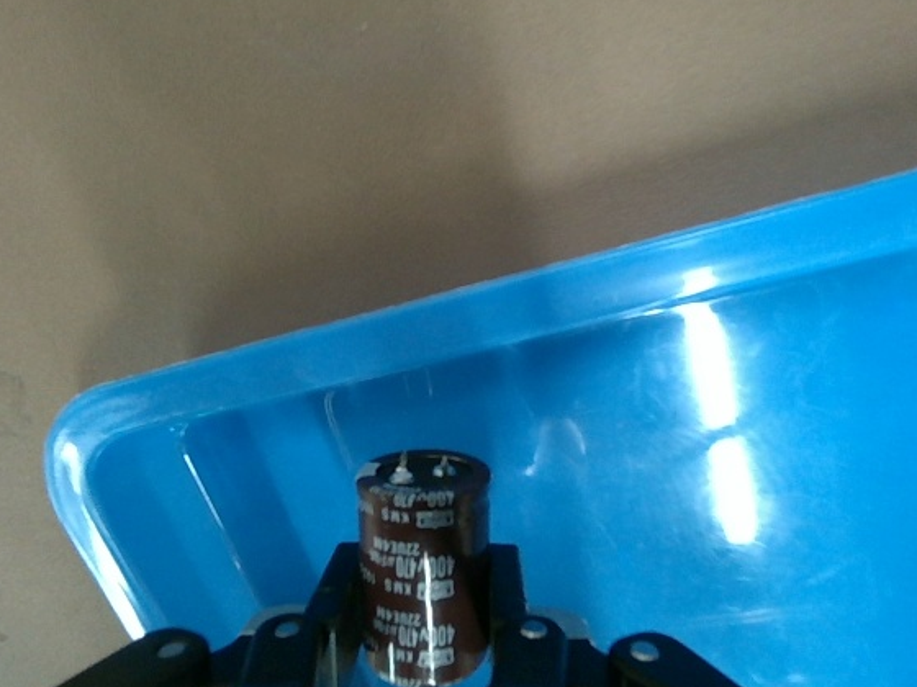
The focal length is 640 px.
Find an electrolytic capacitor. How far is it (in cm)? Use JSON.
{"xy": [420, 563], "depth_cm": 12.9}
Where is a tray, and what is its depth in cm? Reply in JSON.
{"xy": [673, 391], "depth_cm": 16.4}
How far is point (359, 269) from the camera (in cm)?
16.6
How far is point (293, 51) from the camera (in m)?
0.148
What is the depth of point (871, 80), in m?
0.134
